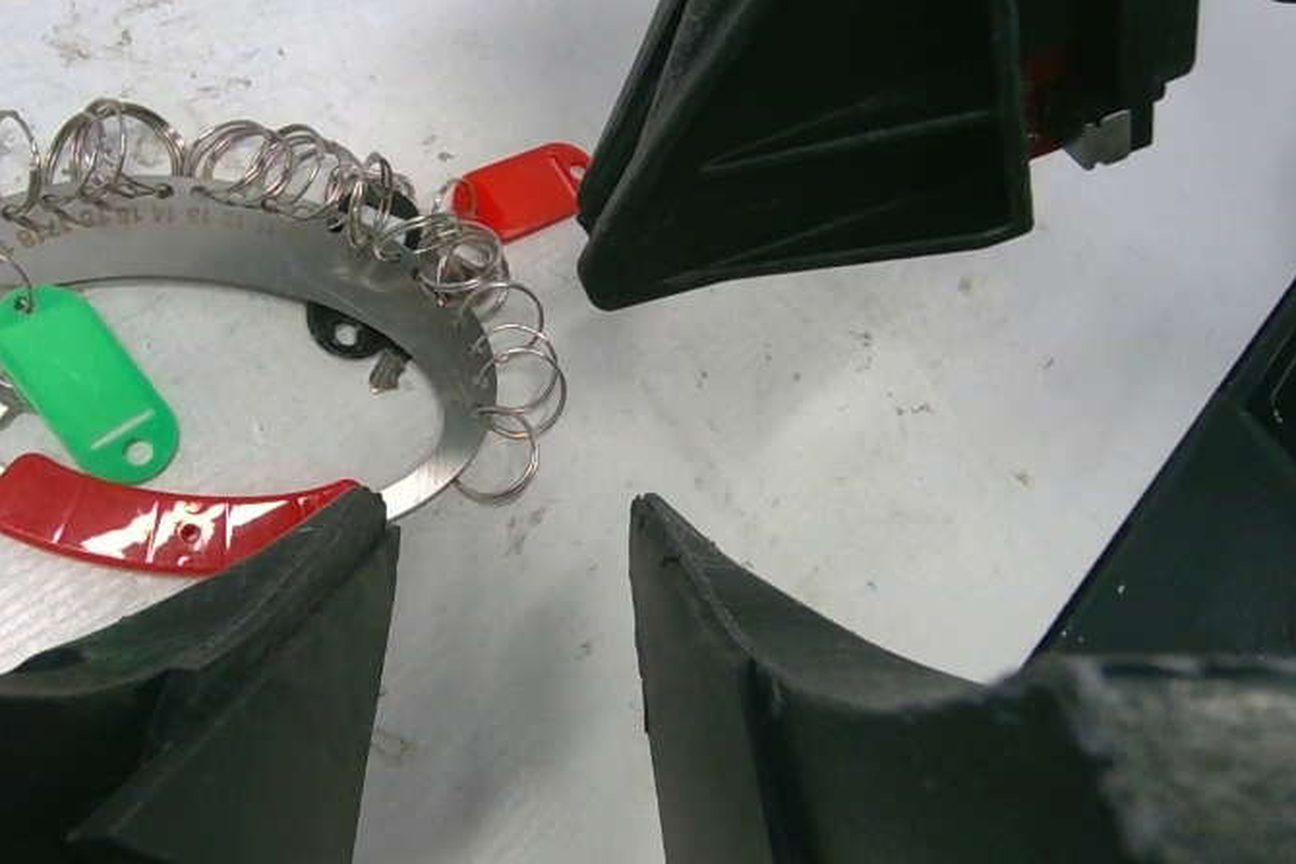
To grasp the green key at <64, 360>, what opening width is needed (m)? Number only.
0.021
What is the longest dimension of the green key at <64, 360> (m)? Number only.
0.050
